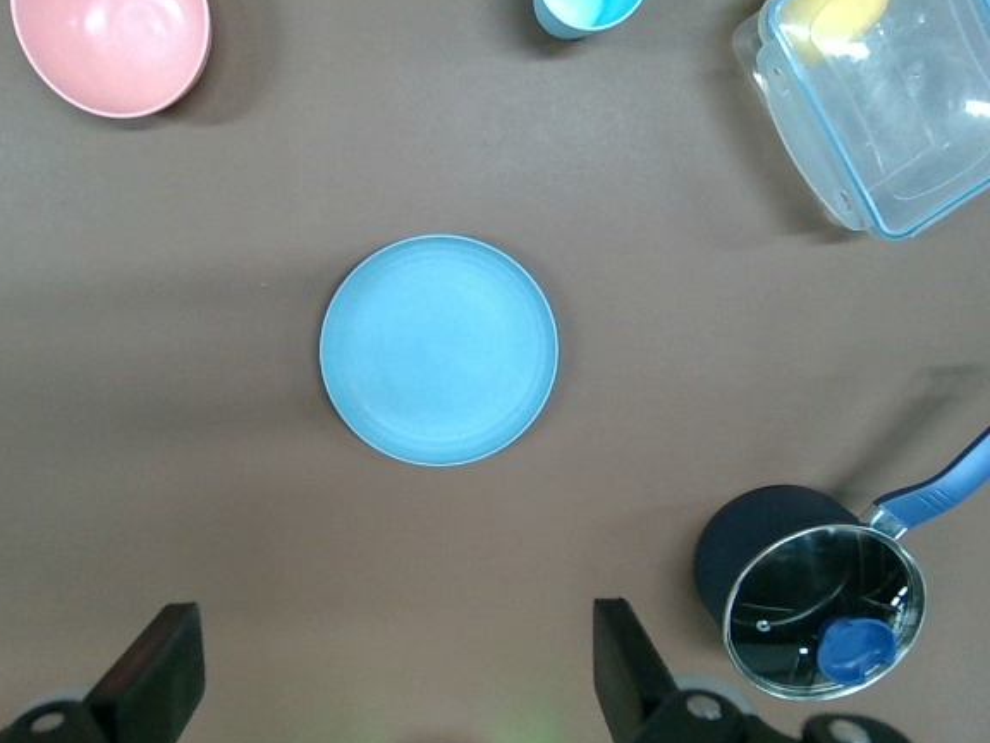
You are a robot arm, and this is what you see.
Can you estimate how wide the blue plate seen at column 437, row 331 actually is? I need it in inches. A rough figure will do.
8 inches
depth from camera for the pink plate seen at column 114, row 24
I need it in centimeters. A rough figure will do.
51 centimeters
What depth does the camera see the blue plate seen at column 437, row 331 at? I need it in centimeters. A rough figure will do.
58 centimeters
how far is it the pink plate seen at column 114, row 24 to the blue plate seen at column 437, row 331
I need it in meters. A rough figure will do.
0.35 meters
